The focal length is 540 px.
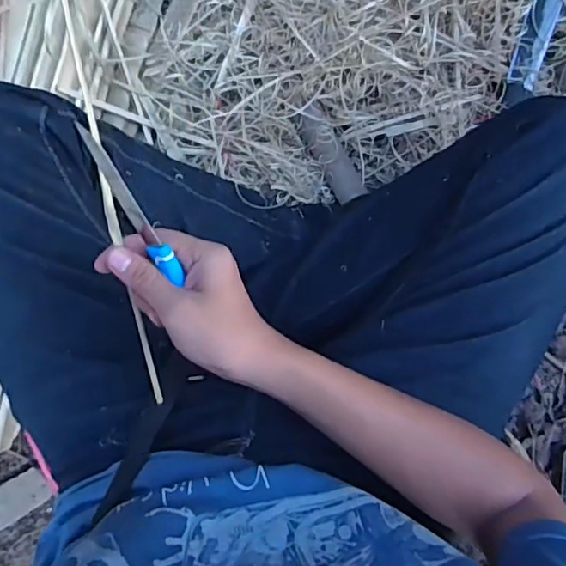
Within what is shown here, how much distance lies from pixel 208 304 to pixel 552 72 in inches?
20.80

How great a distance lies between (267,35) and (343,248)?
0.28 m

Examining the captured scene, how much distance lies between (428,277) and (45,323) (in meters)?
0.33

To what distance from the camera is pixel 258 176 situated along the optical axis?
64.5 cm

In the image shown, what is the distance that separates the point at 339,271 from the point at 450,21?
1.115 ft

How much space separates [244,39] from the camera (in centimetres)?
63.4

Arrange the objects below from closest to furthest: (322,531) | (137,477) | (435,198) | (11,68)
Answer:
(322,531), (137,477), (435,198), (11,68)

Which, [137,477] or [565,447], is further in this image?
[565,447]

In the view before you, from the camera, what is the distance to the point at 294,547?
0.36 metres

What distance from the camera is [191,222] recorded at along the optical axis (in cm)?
56.9

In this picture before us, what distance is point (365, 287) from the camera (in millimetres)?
523

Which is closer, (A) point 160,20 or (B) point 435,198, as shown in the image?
(B) point 435,198

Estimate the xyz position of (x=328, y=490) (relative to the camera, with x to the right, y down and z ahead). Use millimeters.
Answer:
(32, 141, 380)

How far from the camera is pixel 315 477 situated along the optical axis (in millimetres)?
391

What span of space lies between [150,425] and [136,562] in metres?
0.15

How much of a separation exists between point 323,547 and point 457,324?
206 millimetres

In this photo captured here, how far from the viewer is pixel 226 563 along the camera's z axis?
344mm

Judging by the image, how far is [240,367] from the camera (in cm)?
36.7

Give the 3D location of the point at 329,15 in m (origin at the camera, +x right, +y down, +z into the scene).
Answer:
(0.054, -0.312, 0.611)

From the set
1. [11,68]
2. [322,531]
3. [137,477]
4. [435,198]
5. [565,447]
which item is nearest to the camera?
[322,531]

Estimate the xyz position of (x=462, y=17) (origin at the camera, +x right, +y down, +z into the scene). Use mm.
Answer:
(212, -314, 608)

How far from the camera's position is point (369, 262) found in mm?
525

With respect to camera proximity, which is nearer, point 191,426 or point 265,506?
point 265,506
